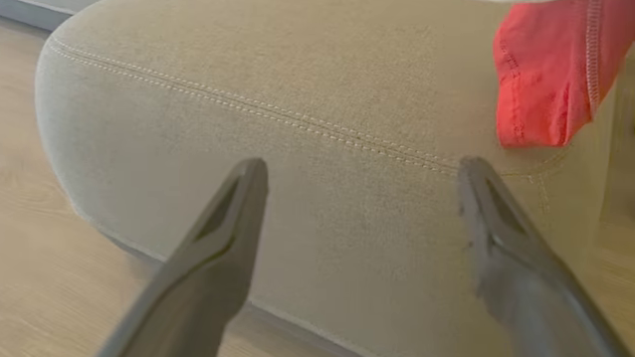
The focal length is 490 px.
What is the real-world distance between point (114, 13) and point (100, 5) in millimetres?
36

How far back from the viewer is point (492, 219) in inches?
3.30

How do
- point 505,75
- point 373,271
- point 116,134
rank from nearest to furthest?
point 505,75, point 373,271, point 116,134

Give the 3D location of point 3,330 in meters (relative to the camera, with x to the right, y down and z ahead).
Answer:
(-0.369, 0.177, 0.640)

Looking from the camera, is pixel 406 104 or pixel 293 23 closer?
pixel 406 104

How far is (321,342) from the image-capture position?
1.770 feet

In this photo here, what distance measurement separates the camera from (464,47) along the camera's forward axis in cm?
40.4

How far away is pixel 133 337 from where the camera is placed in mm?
70

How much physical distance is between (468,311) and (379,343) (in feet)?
0.35

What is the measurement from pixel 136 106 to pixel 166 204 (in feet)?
0.33

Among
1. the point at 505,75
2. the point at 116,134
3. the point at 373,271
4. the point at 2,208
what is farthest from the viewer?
the point at 2,208

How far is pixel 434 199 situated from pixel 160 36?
29.4 centimetres

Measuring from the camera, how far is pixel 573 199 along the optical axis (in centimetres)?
35.0

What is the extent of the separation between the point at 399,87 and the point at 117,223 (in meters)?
0.36

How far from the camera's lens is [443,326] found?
395mm

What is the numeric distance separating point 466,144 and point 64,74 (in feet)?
1.26

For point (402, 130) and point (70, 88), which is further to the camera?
point (70, 88)

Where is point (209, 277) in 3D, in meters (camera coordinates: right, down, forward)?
(-0.017, 0.015, 0.081)

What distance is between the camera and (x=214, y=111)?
16.30 inches

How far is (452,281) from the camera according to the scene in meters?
0.36

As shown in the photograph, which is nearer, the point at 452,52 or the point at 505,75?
the point at 505,75

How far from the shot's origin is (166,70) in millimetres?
438

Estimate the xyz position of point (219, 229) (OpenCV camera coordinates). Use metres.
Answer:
(-0.017, 0.009, 0.090)
